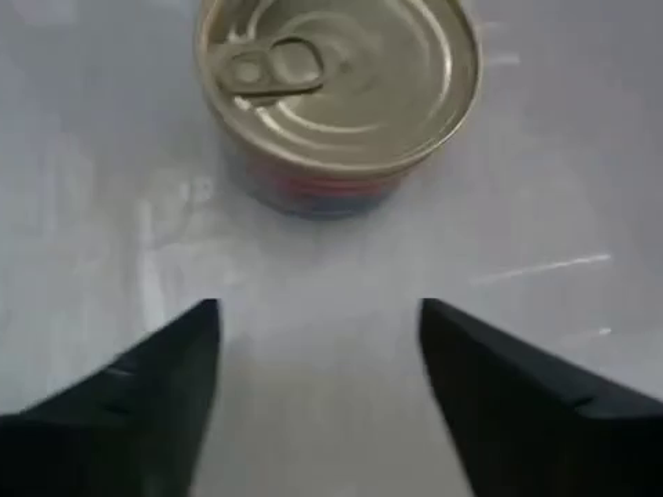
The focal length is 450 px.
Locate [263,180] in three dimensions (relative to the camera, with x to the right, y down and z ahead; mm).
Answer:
(-22, -22, 141)

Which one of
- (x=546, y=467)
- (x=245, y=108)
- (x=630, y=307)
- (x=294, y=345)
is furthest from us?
(x=630, y=307)

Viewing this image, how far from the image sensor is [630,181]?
0.188 meters

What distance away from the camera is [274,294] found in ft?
0.491

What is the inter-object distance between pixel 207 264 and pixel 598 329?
0.138 metres

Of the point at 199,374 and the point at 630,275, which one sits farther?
the point at 630,275

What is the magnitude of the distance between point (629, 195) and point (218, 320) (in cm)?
17.1

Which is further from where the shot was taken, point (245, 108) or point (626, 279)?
point (626, 279)

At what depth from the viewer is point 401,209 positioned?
0.168 meters

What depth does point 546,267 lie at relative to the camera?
17.0cm

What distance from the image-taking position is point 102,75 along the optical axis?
16.3cm

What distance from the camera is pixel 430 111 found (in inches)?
5.06

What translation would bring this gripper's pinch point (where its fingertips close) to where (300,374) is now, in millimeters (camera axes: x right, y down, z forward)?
(-10, 22, 33)

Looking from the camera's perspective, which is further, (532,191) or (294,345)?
(532,191)

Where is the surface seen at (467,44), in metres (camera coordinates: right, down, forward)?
(0.039, -0.060, 0.135)

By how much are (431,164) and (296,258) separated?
2.57 inches

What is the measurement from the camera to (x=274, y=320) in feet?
0.482

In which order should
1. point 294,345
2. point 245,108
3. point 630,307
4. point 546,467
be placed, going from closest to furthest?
point 546,467 → point 245,108 → point 294,345 → point 630,307

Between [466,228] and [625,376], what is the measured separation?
2.82 inches

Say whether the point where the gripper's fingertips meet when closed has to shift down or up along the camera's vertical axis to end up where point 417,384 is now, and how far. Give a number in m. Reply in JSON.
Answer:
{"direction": "down", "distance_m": 0.026}

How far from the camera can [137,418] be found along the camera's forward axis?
5.5 centimetres

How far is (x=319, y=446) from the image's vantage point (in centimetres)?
13.7

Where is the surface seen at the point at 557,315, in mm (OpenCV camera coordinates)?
(78, 23, 164)

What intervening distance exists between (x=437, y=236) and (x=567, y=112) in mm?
84

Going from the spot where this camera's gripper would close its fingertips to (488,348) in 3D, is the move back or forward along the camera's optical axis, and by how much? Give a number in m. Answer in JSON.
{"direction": "back", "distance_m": 0.029}

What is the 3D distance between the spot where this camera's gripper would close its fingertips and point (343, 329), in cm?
4.1

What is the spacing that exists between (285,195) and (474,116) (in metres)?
0.092
